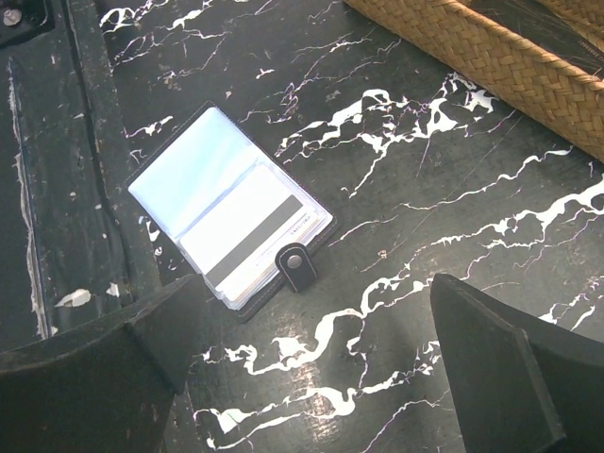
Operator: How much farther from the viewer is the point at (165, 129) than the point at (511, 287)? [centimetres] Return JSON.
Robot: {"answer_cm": 9.5}
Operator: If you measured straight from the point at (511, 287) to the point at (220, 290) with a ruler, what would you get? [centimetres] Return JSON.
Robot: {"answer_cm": 19.6}
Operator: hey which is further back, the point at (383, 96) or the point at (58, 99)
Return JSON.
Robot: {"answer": "point at (58, 99)"}
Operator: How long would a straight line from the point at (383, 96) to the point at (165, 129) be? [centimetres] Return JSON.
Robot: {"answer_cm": 18.4}
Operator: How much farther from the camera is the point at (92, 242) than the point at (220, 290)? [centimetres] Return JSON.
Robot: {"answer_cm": 5.4}
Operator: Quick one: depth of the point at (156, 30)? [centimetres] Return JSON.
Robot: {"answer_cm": 38.6}
